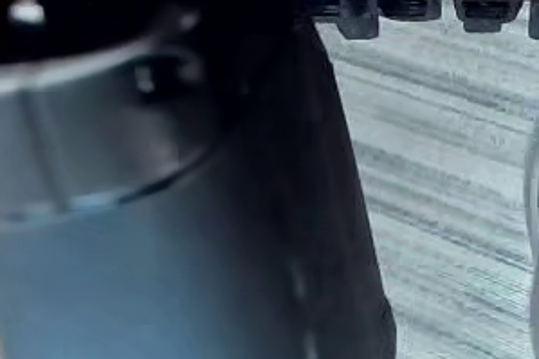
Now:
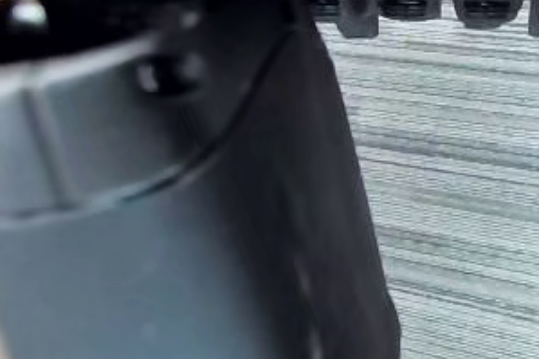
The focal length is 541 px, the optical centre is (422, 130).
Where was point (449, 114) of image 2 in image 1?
[424, 36]
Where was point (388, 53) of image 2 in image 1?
out of view
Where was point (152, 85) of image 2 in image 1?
on the gripper
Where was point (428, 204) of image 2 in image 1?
[388, 117]
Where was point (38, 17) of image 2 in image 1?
on the gripper
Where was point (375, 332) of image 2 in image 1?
on the gripper
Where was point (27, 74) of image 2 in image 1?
on the gripper
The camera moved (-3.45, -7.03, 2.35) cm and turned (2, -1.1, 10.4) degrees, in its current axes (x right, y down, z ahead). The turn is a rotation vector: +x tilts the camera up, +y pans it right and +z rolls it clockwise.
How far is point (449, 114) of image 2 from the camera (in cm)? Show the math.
Match in image 1: (424, 36)
Lens distortion: small
Corrected for the turn = (424, 36) rotated by (-2, 1.1, -10.4) degrees = (419, 55)
Parallax in y = 55 - 114 = -59 px
Pixels from centre = 55 - 130 = -75 px
Depth = (focal length * move down - pixels from centre * move ahead) / parallax = (541 * (-7.03) - (-75) * 2.35) / (-59) = (-3803.23 - (-176.25)) / (-59) = -3626.98 / (-59) = 61.5 cm
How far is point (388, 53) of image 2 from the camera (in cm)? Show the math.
Match in image 1: out of view, so can't triangulate
Estimated depth ≈ 65.0 cm
